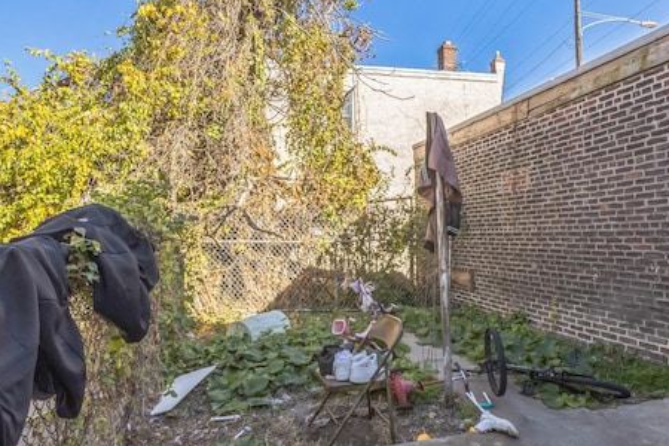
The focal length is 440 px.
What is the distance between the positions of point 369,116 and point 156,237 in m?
9.33

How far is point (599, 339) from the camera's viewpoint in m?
4.76

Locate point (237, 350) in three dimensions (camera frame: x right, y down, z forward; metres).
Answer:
(-1.11, 1.49, 5.27)

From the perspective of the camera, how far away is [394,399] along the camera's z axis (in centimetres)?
367

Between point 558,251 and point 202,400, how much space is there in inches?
175

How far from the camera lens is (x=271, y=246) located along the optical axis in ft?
25.5

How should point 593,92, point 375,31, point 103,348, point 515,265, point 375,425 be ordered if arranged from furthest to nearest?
point 375,31
point 515,265
point 593,92
point 375,425
point 103,348

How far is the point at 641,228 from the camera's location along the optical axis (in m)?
4.30

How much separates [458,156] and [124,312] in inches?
267

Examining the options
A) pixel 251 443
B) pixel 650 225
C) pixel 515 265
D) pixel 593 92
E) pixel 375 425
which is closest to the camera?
pixel 251 443

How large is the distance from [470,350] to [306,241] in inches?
140

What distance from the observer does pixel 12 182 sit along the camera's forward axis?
4988 millimetres

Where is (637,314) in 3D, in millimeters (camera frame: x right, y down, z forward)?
(3166, 958, 4321)

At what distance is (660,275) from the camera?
4.10 metres

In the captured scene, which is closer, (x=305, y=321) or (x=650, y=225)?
(x=650, y=225)

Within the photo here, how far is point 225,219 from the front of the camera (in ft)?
24.4

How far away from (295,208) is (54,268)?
241 inches

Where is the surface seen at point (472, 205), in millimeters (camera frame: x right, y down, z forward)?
(2413, -292, 7532)

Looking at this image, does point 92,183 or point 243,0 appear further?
point 243,0

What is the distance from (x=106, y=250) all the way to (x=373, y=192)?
665cm

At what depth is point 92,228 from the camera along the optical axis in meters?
2.14

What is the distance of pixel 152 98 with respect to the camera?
260 inches

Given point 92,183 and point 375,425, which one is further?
point 92,183
